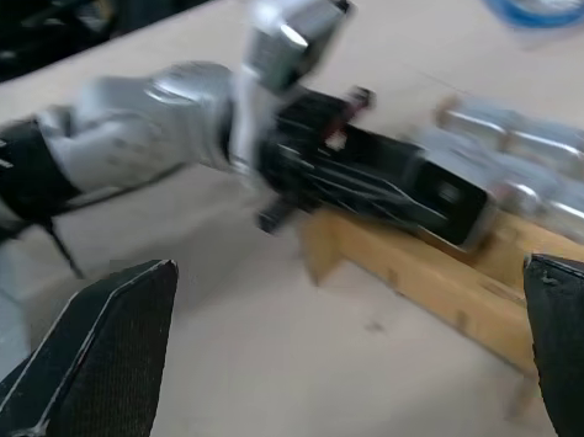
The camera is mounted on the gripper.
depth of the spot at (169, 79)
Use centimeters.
It's about 28.7 cm away.
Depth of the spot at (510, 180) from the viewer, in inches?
Around 10.6 in.
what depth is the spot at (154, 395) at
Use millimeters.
About 85 mm.
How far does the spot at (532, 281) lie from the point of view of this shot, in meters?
Roughly 0.095 m from the viewpoint.
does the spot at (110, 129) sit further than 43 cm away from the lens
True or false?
false
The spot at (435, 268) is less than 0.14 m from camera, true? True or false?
false
